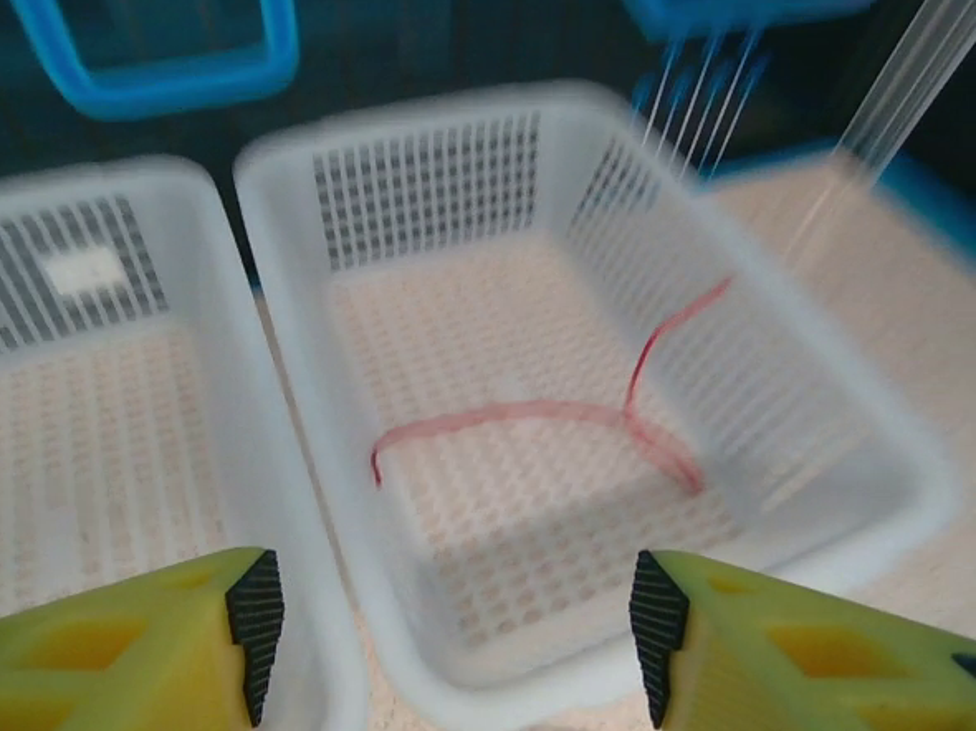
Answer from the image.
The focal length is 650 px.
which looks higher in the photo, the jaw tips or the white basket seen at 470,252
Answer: In the photo, the white basket seen at 470,252 appears higher than the jaw tips.
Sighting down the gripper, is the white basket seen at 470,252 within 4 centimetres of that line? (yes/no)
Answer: No.
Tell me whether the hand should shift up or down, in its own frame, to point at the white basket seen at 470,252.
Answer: The gripper should go down.
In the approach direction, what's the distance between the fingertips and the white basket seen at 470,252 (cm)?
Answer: Around 40.1 centimetres forward.
